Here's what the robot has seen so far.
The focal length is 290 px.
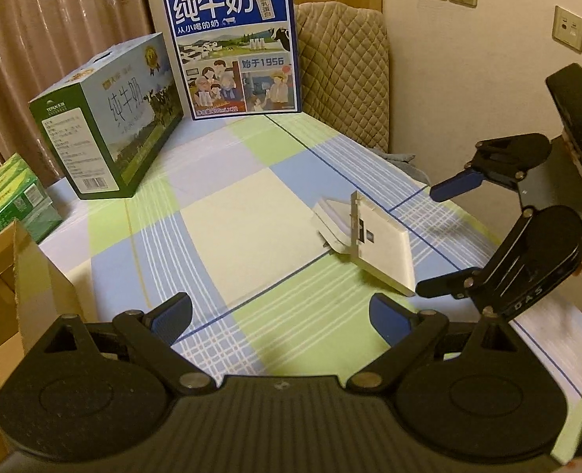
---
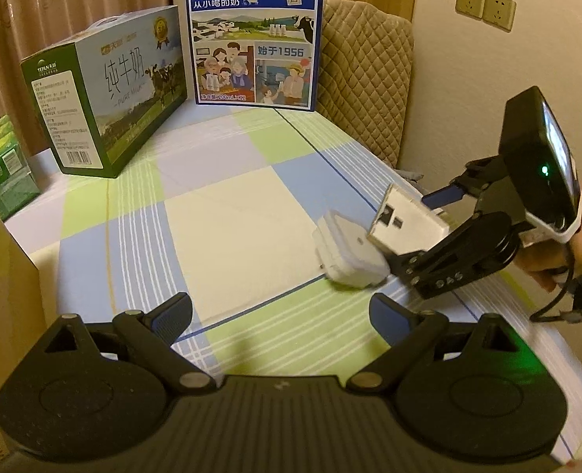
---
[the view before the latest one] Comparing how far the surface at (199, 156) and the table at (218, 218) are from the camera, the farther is the surface at (199, 156).
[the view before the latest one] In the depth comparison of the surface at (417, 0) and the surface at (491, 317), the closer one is the surface at (491, 317).
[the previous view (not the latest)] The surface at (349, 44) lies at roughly 62.2 centimetres from the camera.
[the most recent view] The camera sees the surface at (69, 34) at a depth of 71.1 centimetres.
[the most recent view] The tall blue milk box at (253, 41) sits 40.3 centimetres from the camera.
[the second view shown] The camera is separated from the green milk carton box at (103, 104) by 29.0 centimetres.
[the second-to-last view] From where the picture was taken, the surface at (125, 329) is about 7.8 centimetres away.
